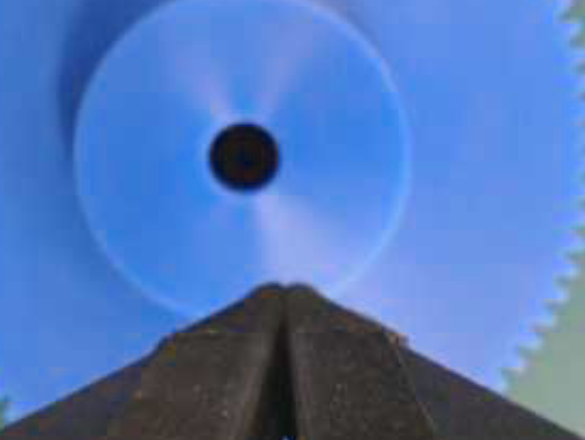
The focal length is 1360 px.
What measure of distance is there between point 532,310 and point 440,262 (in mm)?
19

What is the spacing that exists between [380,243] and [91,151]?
1.97 inches

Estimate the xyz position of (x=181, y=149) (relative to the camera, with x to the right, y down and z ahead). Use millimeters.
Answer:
(-18, -12, 225)

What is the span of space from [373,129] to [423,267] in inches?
1.05

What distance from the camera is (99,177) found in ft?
0.736

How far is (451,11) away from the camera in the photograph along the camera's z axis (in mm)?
232

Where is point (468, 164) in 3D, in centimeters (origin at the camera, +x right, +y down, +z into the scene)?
(3.0, -1.0, 23.5)

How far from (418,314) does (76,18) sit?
7.7 centimetres

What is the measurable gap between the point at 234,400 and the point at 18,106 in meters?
0.123

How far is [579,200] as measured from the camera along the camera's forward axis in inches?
9.32

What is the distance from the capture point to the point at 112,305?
0.235 m

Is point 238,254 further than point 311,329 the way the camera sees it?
Yes

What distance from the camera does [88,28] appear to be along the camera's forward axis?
0.230 metres

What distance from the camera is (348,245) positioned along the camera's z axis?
227 millimetres

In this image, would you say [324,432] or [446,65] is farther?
[446,65]

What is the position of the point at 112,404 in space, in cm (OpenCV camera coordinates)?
(-1.5, 1.6, 11.7)

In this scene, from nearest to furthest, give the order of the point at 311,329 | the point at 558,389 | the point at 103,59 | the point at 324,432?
1. the point at 324,432
2. the point at 311,329
3. the point at 103,59
4. the point at 558,389

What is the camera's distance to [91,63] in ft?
0.757

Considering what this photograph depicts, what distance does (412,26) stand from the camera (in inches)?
9.14

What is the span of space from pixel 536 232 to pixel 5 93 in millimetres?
94

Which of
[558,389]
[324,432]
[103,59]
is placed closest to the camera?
[324,432]

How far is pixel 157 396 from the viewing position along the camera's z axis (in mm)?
119
